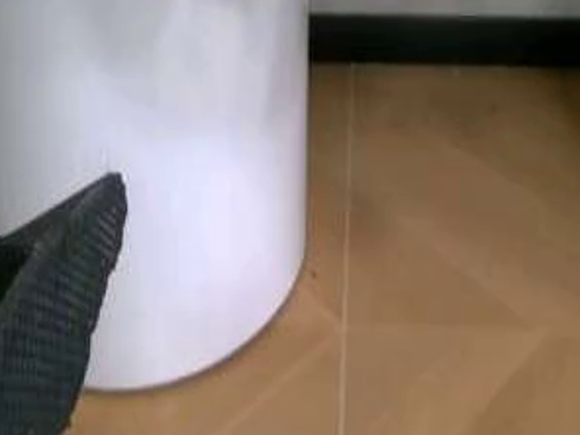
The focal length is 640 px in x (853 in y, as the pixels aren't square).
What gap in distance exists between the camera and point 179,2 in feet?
1.49

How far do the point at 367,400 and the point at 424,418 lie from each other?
54 millimetres

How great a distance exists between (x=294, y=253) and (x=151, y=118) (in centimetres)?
23.1

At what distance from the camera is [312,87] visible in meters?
0.94

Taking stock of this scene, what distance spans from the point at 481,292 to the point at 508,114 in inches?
11.37

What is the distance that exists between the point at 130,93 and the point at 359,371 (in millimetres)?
297

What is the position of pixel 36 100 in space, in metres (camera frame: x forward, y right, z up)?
(0.469, -0.185, 0.065)

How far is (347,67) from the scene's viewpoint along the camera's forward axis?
3.213 ft

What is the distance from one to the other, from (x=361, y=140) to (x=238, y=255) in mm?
324

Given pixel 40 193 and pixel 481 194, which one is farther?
pixel 481 194

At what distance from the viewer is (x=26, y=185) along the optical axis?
0.51 m

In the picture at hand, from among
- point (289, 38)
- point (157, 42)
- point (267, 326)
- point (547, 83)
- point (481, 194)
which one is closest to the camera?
point (157, 42)

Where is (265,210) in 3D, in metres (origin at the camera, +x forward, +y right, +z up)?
(0.592, -0.022, 0.006)

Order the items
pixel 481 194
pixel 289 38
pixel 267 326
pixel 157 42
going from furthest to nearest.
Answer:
pixel 481 194, pixel 267 326, pixel 289 38, pixel 157 42

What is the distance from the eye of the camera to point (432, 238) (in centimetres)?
72.7

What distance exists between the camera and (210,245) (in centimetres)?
56.3

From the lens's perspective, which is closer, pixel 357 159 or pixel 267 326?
pixel 267 326

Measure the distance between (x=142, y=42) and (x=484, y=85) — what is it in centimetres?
62.4

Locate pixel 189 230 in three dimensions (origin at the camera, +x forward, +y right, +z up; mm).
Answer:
(545, -85, -7)

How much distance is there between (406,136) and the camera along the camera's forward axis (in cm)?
85.6

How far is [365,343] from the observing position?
0.64 m

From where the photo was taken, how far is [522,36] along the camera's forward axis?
0.94 meters

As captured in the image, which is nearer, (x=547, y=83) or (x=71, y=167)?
(x=71, y=167)
